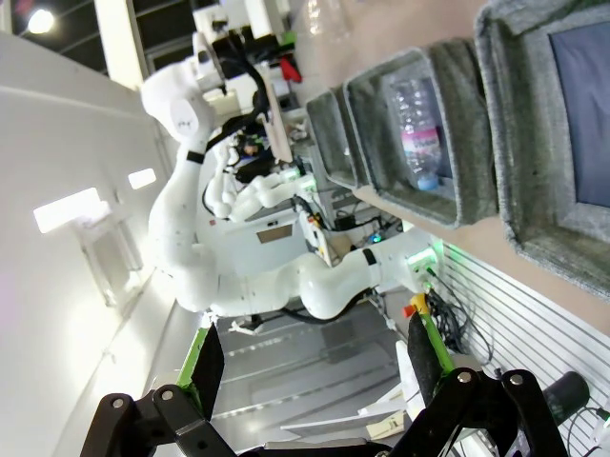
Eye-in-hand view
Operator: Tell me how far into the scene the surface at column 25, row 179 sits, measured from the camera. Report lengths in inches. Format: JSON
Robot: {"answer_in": 72.5}
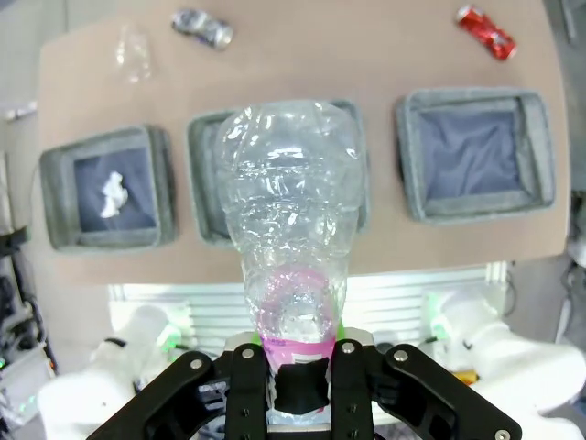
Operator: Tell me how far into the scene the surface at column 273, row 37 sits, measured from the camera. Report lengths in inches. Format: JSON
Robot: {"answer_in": 21.7}
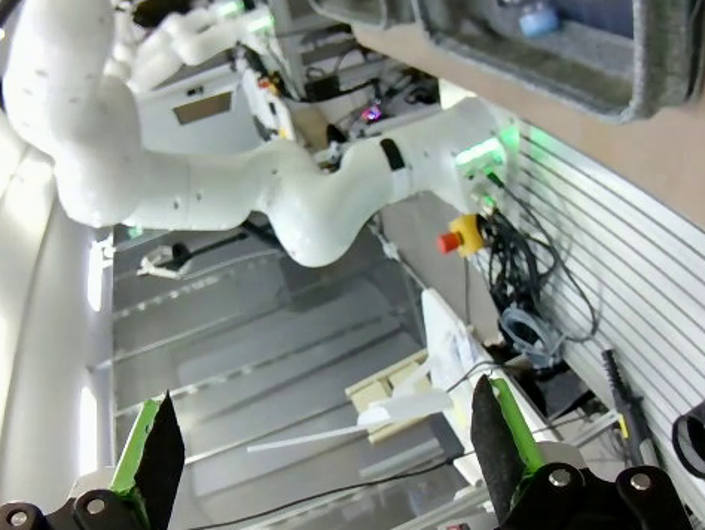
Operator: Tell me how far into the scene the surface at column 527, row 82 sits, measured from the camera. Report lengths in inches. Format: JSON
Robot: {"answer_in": 15.2}
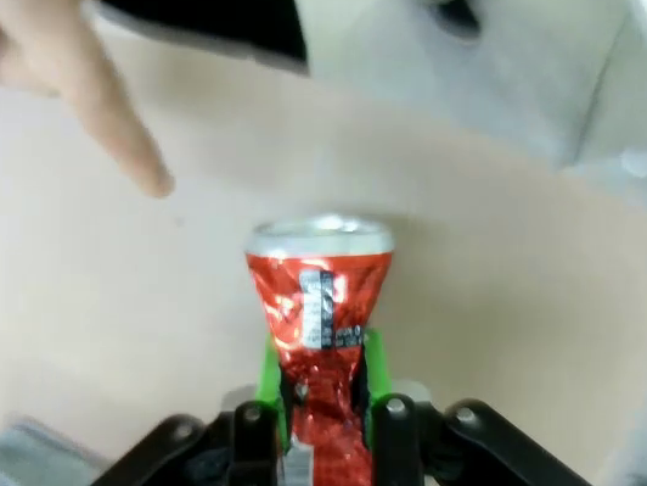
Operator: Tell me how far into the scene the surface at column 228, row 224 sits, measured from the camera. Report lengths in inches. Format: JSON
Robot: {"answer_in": 9.3}
